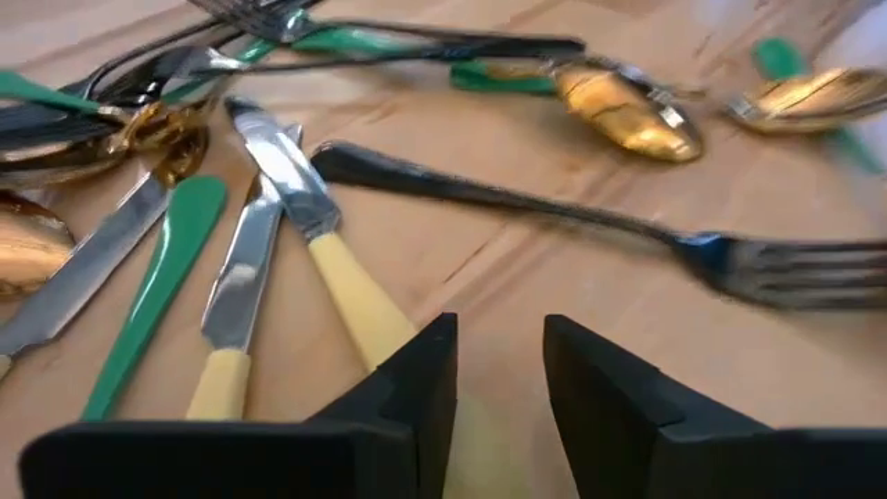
1. Tallying items from right to left across the image, does the dark fork at column 557, row 212 get tallied before the cream-handled knife at column 326, row 250?
Yes
2. If I drag the cream-handled knife at column 326, row 250 straight away from the dark fork at column 557, row 212, which way does it move in the image, left or right?
Left
